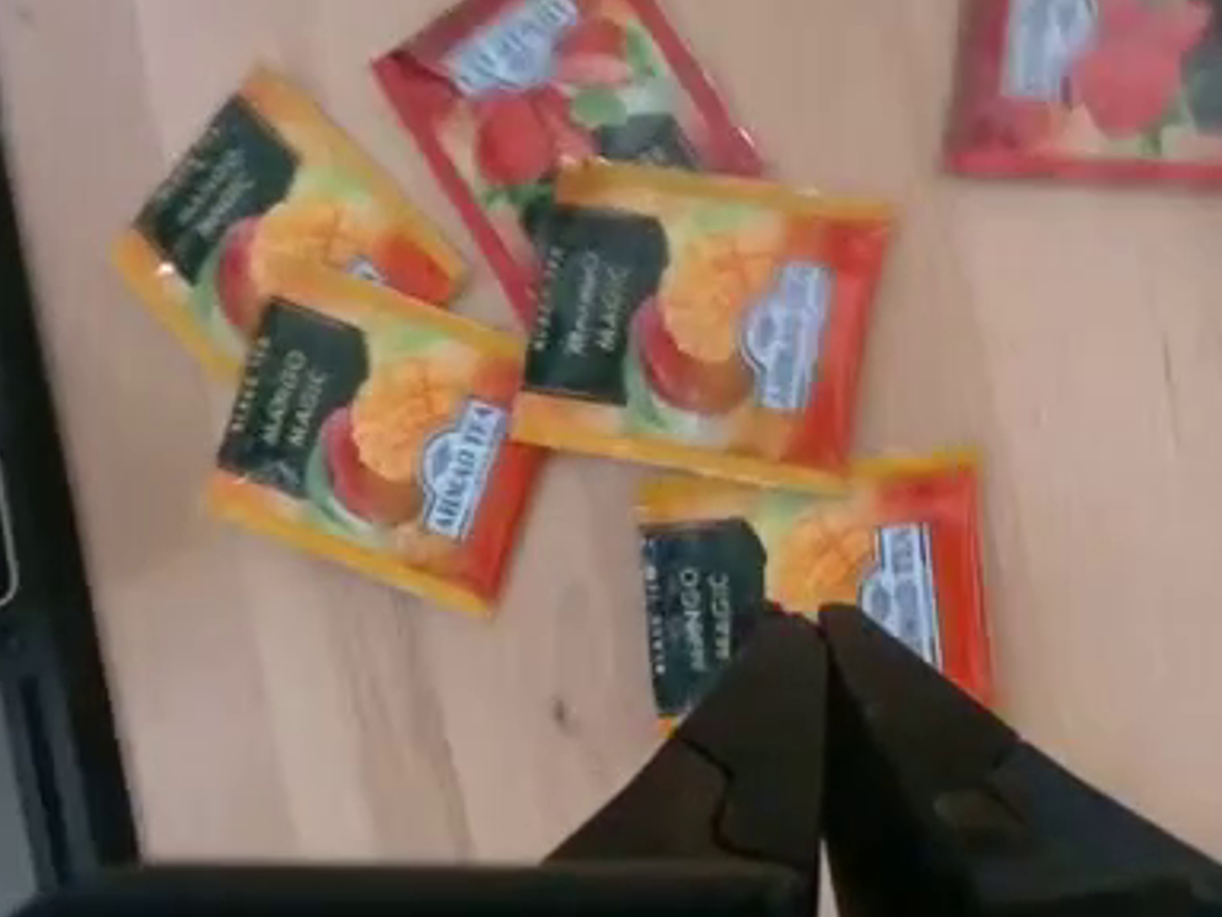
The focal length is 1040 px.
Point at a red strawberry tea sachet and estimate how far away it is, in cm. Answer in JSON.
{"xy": [1150, 30], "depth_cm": 21.1}
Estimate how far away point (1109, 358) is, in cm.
21.8
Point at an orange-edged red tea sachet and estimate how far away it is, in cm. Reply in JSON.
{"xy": [548, 78], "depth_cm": 23.8}
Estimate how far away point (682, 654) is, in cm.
23.6
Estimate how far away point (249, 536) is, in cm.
25.9
